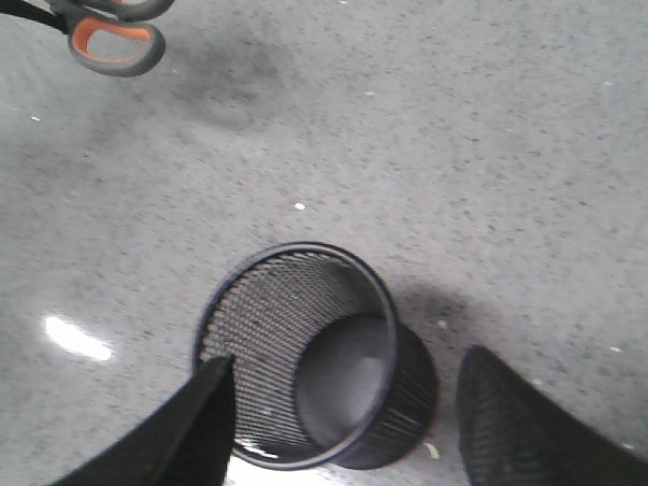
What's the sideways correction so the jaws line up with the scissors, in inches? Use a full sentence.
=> The lateral shift required before the jaws line up with the scissors is 6.6 in left.
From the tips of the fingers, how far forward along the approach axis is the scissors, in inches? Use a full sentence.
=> Ignoring sideways offset, the scissors are ahead of the fingertips along the tool axis by 10.6 in.
